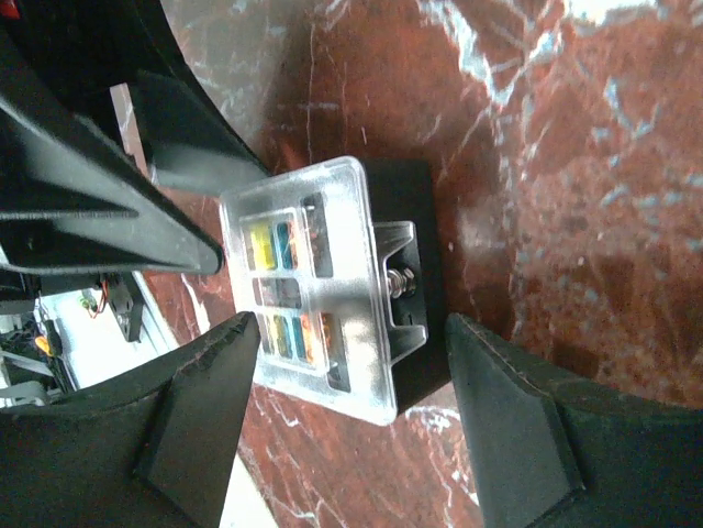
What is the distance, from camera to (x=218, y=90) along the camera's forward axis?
240 millimetres

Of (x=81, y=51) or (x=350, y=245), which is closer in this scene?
(x=350, y=245)

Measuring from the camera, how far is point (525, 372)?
0.09m

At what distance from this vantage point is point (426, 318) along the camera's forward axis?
0.14 metres

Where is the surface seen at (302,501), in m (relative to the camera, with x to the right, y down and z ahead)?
(-0.030, 0.137, 0.252)

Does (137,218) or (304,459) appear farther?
(304,459)

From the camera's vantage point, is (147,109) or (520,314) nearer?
(520,314)

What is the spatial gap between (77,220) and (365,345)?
0.12 metres

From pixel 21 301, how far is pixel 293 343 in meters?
0.36

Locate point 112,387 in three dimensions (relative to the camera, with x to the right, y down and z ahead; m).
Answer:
(-0.043, 0.021, 0.077)

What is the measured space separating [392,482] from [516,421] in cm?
14.6

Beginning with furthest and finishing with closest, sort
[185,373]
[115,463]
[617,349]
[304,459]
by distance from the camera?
[304,459] → [617,349] → [185,373] → [115,463]

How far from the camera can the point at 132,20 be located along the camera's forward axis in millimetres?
177

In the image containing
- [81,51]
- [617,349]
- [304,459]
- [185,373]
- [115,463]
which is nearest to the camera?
[115,463]

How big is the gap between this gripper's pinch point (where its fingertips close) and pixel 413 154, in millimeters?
64

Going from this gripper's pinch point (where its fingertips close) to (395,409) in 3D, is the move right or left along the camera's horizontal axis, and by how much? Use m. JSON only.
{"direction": "right", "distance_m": 0.018}

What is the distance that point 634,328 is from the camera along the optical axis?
0.11 meters

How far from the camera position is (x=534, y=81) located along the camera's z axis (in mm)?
118

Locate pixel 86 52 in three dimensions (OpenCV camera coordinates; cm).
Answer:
(-11.0, -8.8, 17.4)

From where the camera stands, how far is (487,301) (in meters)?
0.14

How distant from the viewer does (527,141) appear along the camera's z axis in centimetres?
12.3

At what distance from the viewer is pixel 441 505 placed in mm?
171

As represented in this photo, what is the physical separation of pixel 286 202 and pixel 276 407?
15.3 centimetres

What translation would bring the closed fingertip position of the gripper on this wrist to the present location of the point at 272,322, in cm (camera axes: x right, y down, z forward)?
(-2.4, 0.2, 1.1)

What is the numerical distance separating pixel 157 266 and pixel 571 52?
0.15 metres

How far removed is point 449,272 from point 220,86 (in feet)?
0.56

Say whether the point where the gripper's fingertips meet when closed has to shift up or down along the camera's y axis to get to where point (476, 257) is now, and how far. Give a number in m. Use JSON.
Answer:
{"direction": "up", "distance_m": 0.021}
